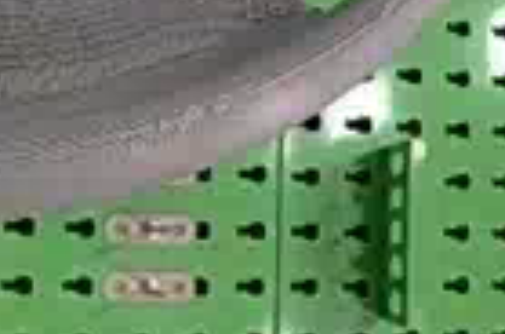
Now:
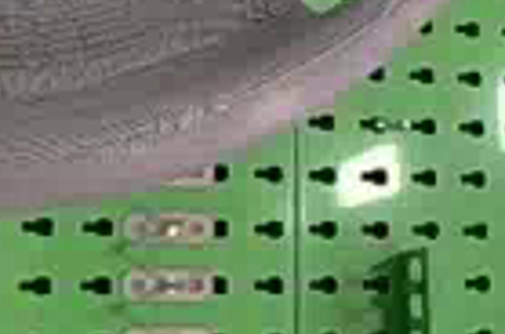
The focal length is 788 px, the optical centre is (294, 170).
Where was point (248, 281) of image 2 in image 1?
[232, 171]
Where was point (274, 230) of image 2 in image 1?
hidden
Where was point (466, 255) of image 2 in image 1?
[448, 153]
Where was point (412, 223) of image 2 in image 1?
[395, 119]
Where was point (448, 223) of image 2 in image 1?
[431, 121]
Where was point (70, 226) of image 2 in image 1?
hidden
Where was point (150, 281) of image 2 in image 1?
hidden
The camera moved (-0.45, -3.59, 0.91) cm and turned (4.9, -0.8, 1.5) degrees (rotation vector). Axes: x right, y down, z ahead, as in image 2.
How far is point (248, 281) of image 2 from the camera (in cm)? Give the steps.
Same point in image 1: (232, 171)
Lens distortion: small
Without the rotation = (232, 171) rotated by (-4.9, 0.8, -1.5) degrees = (244, 240)
Parallax in y = 240 - 281 = -41 px
Pixels from centre = 240 - 170 = 70 px
Depth = (focal length · move down - pixels from centre · move ahead) / parallax = (788 · (-3.59) - 70 · 0.91) / (-41) = (-2828.92 - 63.7) / (-41) = -2892.62 / (-41) = 70.6 cm
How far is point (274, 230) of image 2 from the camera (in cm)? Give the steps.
Same point in image 1: hidden, so can't triangulate
Depth by eye ≈ 72.0 cm
